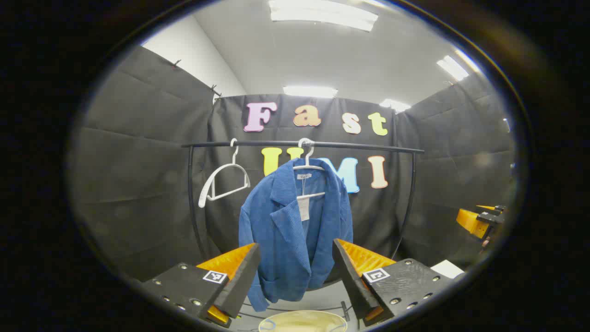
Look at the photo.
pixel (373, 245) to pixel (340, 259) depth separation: 0.96 m
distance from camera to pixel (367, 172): 1.15 m
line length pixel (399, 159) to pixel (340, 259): 1.37 m
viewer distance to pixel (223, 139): 1.25 m
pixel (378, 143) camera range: 1.27 m
